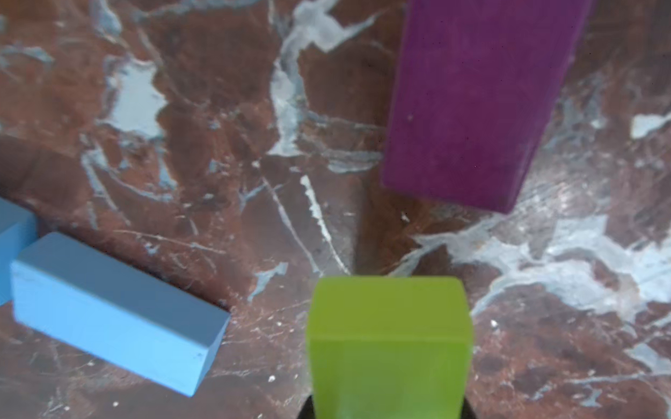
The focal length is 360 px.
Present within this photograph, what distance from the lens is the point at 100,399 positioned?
0.182m

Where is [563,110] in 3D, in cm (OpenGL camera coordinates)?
(4.9, 2.0, -7.1)

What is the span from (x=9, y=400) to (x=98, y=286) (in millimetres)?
136

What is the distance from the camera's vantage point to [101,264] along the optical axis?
123 millimetres

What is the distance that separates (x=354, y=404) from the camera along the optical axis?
0.237 feet

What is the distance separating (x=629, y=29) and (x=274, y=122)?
7.7 cm

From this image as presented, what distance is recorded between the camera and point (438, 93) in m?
0.063

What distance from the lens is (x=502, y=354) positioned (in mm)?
110

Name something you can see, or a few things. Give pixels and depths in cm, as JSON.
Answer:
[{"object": "lime block", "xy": [388, 358], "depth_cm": 6.4}, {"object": "purple block", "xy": [488, 45], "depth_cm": 5.7}]

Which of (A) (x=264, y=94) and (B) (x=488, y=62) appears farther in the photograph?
(A) (x=264, y=94)

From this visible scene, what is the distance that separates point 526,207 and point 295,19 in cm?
6.7

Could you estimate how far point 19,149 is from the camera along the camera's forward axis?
11.5cm

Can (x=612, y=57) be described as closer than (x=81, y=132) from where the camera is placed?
Yes

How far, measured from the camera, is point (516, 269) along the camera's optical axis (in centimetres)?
9.3

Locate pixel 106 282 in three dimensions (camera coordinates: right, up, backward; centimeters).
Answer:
(-6.8, -2.0, -12.0)

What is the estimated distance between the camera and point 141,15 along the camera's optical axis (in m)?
0.086

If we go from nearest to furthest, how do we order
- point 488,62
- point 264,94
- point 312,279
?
point 488,62, point 264,94, point 312,279
